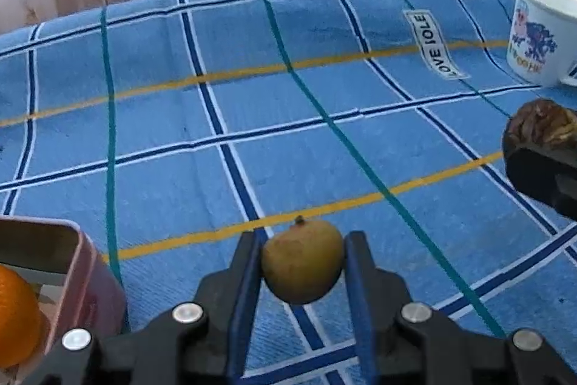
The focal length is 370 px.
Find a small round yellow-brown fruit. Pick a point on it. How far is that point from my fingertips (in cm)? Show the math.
Where the fingertips would meet: pixel (301, 246), depth ≈ 13.1 cm
Small round yellow-brown fruit: pixel (304, 255), depth ≈ 10.7 cm
Ahead = object depth − fingertip depth = 10.7 − 13.1 = -2.4 cm
Right of the fingertips ≈ 0.1 cm
Down from the fingertips ≈ -0.3 cm
Straight-line distance = √(ahead² + right² + down²) = √((-2.4)² + 0.1² + (-0.3)²) = 2.4 cm
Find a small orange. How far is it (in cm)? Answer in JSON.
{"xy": [4, 300], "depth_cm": 10.5}
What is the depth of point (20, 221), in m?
0.124
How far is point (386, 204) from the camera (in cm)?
20.4
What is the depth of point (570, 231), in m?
0.179
